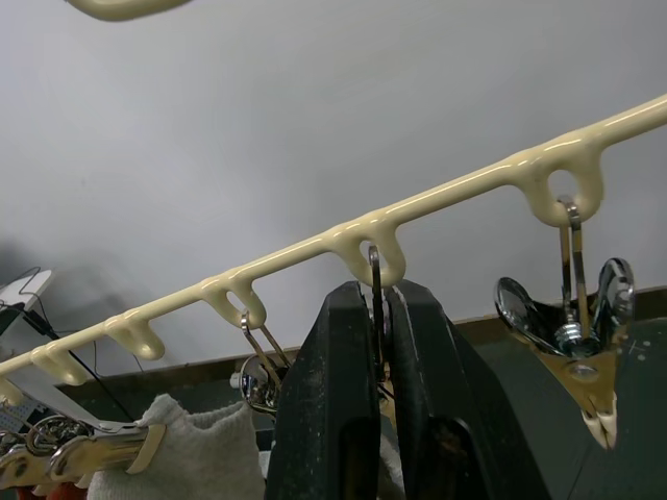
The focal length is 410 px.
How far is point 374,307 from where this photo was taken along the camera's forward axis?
9.7cm

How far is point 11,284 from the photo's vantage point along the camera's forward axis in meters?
0.985

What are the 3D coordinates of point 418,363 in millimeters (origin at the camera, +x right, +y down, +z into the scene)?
(14, 19, 67)

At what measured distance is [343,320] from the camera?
7.9cm

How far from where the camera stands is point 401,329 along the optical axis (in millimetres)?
79

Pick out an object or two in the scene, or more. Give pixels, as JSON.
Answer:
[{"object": "empty clip", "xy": [568, 334]}]

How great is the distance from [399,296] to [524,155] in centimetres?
4.5

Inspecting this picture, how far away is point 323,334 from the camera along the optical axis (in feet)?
0.249

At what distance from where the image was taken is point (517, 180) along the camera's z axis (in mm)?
96

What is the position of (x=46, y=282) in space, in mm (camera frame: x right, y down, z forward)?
(-674, 82, 940)

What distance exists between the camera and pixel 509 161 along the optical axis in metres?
0.097

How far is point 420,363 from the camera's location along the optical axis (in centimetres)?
6.7

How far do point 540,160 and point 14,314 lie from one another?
1.125 meters
